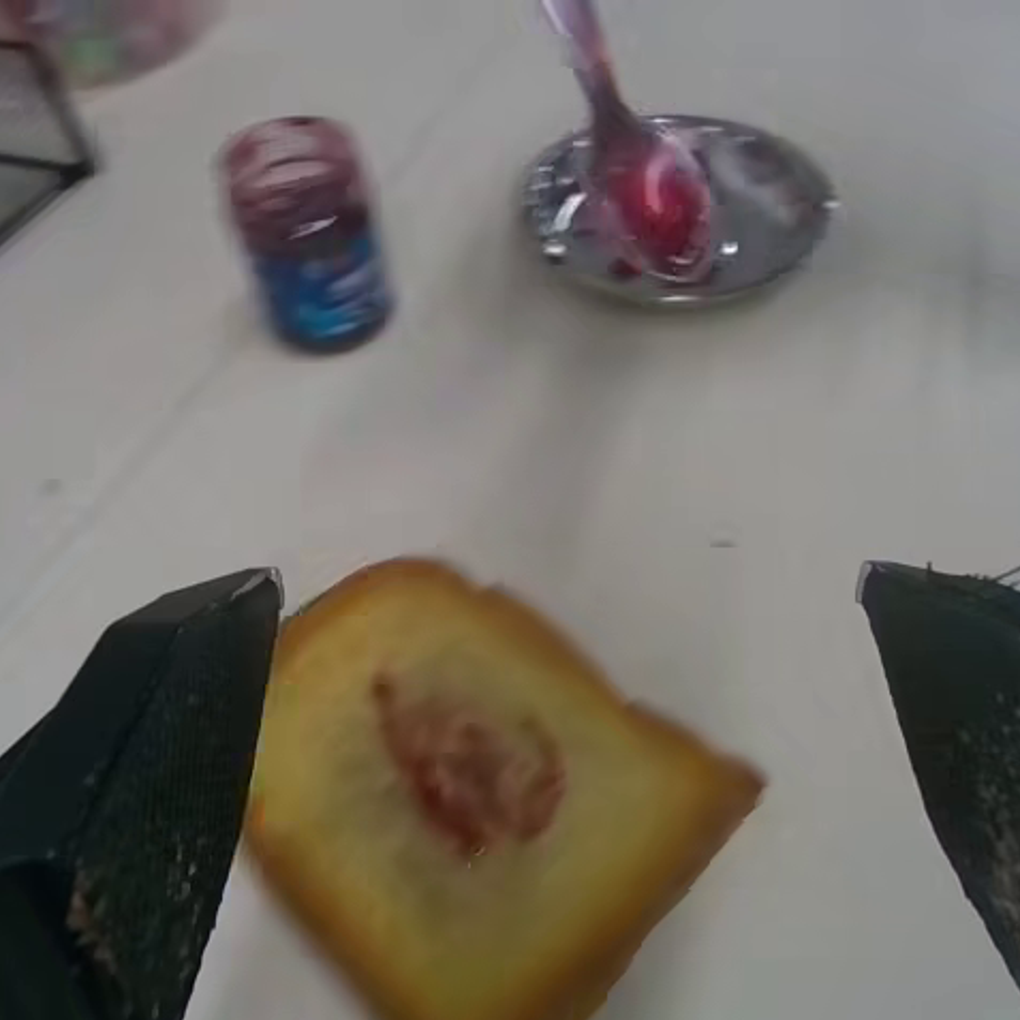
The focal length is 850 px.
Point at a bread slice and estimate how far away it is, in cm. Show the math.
Pixel: (486, 794)
Endpoints: (340, 965), (570, 645)
Span in pixels = √((570 - 340)² + (965 - 645)²) = 394 px
Physical span ≈ 10.3 cm
Depth = focal length × physical span / span in pixels = 850 × 10.3 / 394 = 22.2 cm
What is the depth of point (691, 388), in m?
0.335
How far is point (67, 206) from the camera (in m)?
0.442
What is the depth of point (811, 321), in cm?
35.3
